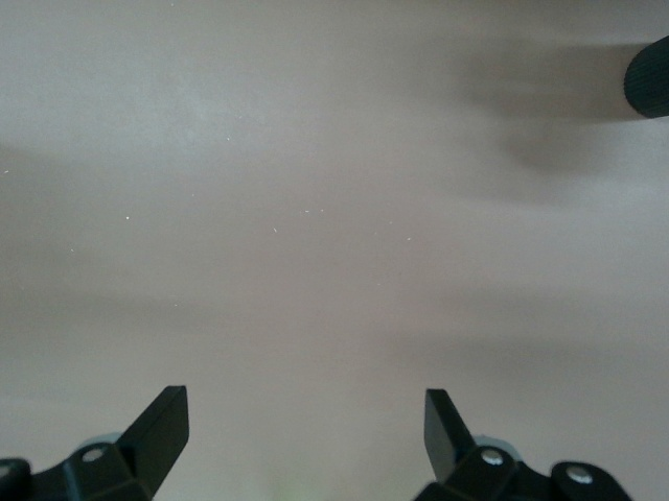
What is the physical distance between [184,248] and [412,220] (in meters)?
0.337

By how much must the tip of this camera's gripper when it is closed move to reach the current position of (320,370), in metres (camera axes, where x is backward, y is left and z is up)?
(-0.460, 0.015, -0.122)

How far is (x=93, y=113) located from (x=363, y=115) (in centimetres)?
38.3

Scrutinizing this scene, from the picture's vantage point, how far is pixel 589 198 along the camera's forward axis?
0.559 meters

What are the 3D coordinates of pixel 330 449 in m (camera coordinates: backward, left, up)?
(-0.646, 0.010, -0.317)

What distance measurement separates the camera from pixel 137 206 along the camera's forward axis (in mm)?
591

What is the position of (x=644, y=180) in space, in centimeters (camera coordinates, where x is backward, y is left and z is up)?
(-55.1, -42.3, 9.9)

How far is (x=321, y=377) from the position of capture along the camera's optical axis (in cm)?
62.5

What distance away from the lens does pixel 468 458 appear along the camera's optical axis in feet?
0.349

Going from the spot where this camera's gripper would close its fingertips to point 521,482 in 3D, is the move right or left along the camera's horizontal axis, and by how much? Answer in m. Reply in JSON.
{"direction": "right", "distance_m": 0.057}

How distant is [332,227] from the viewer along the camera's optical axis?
1.915 feet

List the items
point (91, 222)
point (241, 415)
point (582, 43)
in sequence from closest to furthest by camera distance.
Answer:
point (582, 43) → point (91, 222) → point (241, 415)

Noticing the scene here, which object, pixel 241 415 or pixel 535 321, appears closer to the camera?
pixel 535 321

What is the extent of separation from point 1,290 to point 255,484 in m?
0.508

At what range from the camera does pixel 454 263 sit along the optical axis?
1.918 ft

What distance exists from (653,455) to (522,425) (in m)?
0.207

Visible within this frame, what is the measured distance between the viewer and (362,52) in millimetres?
540

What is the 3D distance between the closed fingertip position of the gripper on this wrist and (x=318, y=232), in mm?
432

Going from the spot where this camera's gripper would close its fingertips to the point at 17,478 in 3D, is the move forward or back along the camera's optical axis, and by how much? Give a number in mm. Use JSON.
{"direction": "back", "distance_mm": 68}

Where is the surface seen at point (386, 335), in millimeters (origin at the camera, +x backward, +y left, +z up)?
(-608, -74, -126)

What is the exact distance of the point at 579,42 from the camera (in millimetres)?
525

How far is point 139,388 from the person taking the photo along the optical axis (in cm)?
64.4

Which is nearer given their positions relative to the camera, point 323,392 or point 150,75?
point 150,75

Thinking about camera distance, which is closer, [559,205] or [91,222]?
[559,205]

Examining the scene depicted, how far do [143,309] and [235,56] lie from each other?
39.6cm

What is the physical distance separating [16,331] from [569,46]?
0.912m

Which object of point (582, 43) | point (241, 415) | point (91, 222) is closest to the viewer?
point (582, 43)
